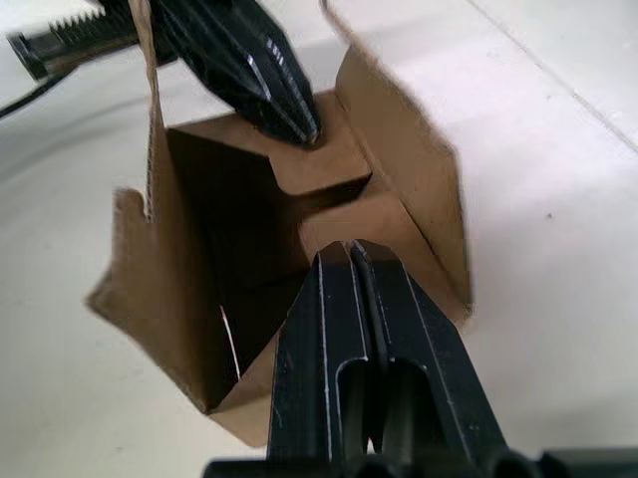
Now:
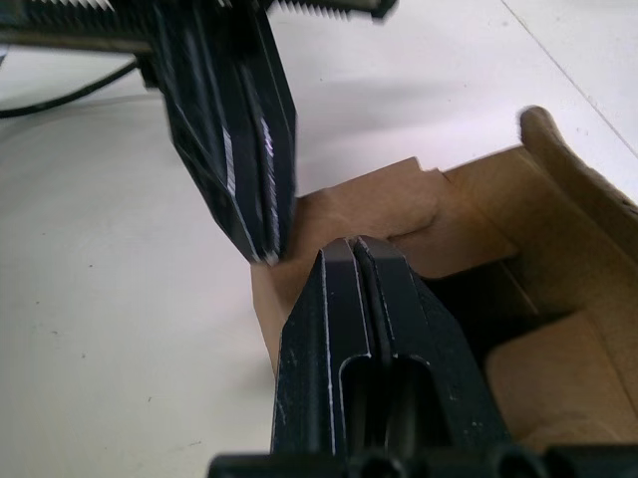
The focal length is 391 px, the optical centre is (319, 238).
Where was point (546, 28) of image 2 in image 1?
out of view
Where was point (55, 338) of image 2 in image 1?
[16, 304]
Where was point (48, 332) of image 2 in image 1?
[10, 301]
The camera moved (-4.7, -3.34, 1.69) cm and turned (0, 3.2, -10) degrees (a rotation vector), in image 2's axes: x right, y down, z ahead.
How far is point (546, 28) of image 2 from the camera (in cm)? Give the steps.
Same point in image 1: out of view, so can't triangulate
Depth by eye ≈ 29.0 cm
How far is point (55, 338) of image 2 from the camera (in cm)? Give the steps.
Same point in image 1: (16, 304)
Lens distortion: small
Without the rotation = (16, 304) rotated by (0, -3.2, 10) degrees = (-28, 249)
Parallax in y = 249 − 338 = -89 px
Pixels from centre = 249 − 238 = 11 px
Depth = (focal length × move down − pixels from centre × move ahead) / parallax = (391 × (-3.34) − 11 × 1.69) / (-89) = (-1305.94 − 18.59) / (-89) = -1324.53 / (-89) = 14.9 cm
